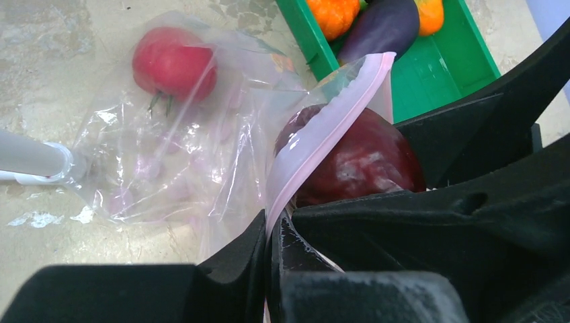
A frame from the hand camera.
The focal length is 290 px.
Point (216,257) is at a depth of 8.3cm.
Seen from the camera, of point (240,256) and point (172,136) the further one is point (172,136).
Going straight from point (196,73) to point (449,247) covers 26.4cm.
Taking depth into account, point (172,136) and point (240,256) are 26.4cm apart.
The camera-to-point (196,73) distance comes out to 27.9cm.
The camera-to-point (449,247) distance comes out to 8.4cm.
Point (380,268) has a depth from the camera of 10.9cm.
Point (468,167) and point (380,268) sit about 8.9cm from each other.
